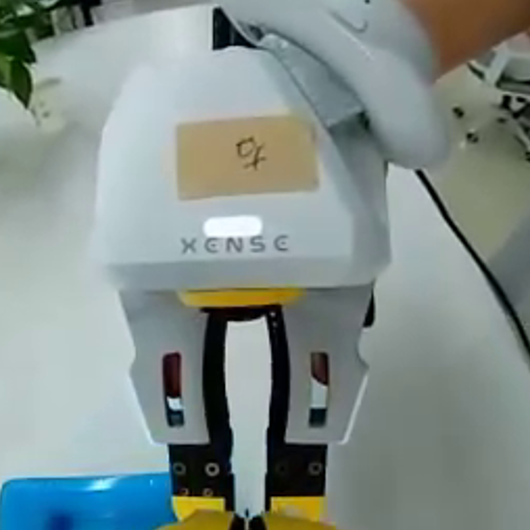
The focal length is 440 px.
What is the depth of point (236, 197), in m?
0.077
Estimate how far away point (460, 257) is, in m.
0.370
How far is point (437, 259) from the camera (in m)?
0.371
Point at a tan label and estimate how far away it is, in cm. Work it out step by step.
Pixel: (228, 157)
Edges: (178, 161), (315, 151)
Apparent span = √((315 - 178)² + (161 - 151)²) = 137 px
True span ≈ 2.6 cm
Depth = focal length · true span / apparent span = 440 · 2.6 / 137 = 8.4 cm
